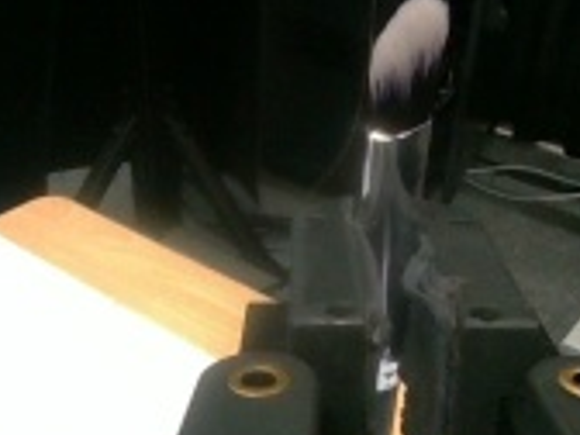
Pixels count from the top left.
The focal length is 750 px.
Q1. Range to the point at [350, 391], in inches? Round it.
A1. about 3 in

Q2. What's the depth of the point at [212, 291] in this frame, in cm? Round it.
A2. about 61 cm

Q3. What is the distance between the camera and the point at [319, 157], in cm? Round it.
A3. about 170 cm

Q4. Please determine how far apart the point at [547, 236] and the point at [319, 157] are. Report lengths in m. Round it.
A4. about 0.62 m

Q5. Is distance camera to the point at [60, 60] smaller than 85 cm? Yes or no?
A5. no

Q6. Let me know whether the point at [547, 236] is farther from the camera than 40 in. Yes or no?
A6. yes

